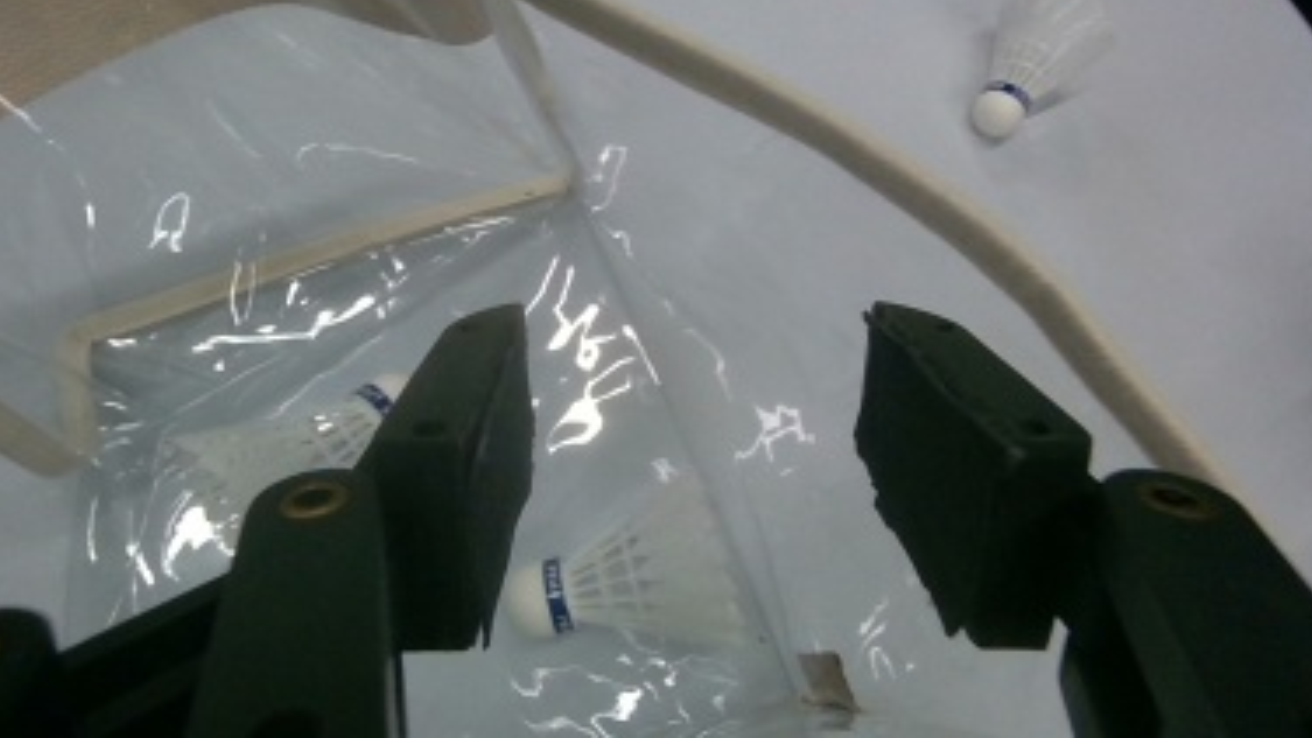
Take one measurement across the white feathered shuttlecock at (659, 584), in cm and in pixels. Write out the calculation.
Actual span ≈ 7.3 cm
Edges: (558, 635), (724, 552)
Span in pixels = √((724 - 558)² + (635 - 552)²) = 186 px
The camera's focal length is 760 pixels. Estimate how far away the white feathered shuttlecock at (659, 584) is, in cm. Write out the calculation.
Distance = focal length · actual span / span in pixels = 760 · 7.3 / 186 = 29.8 cm
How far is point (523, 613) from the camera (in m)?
0.285
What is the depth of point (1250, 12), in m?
0.516
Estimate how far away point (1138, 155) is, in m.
0.447
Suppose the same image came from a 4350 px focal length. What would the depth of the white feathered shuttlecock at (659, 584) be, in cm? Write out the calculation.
Distance = focal length · actual span / span in pixels = 4350 · 7.3 / 186 = 170.7 cm
